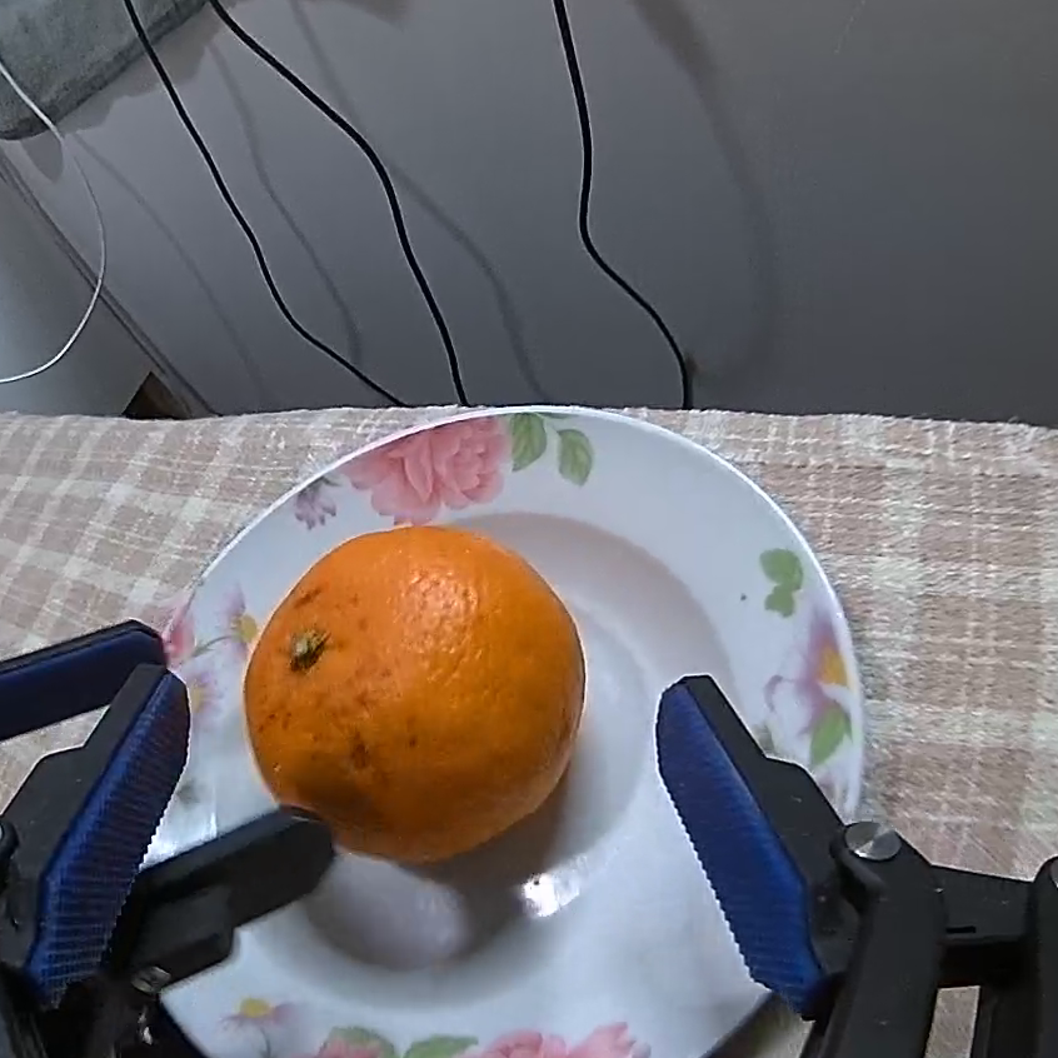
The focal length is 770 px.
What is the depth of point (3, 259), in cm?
51.3
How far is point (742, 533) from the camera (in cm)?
15.8
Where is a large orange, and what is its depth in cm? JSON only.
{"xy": [414, 683], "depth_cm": 13.3}
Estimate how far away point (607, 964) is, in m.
0.126
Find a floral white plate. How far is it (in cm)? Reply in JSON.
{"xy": [512, 993], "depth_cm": 13.2}
